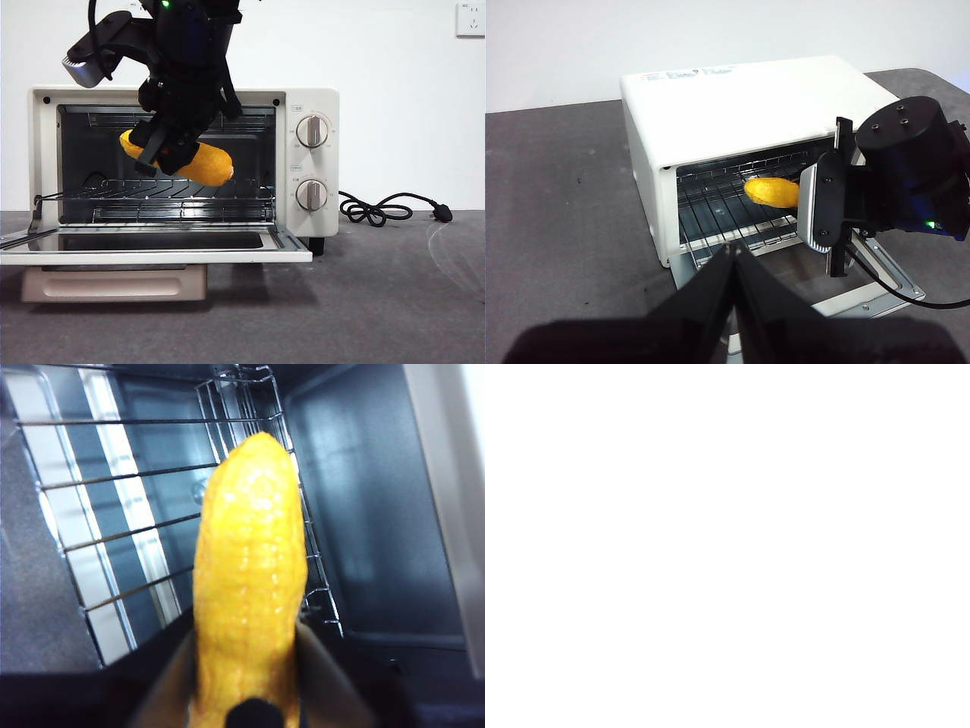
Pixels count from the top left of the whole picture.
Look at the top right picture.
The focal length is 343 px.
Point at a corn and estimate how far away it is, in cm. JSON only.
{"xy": [772, 192], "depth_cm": 33.1}
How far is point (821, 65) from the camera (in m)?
0.538
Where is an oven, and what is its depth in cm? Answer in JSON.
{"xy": [735, 106], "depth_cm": 42.8}
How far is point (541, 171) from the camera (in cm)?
61.1
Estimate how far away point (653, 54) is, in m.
0.765
